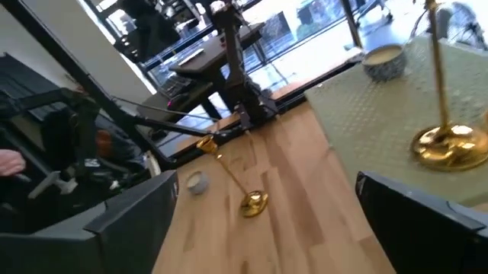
Operator: what's the side-to-side gap from the fingers to the tall holder at (x=450, y=145)
Roughly is fine.
Robot: Right by 186 millimeters.
Operator: In the hand cam, gripper up or down to aim squarely at the gold holder at (x=253, y=202)?
Robot: Down.
Operator: how far forward must the claw go to be level with the tall holder at (x=450, y=145)
Roughly is fine.
Robot: About 126 millimeters.
Operator: What depth does the camera see the gold holder at (x=253, y=202) at? Roughly is fine.
Robot: About 535 millimeters.
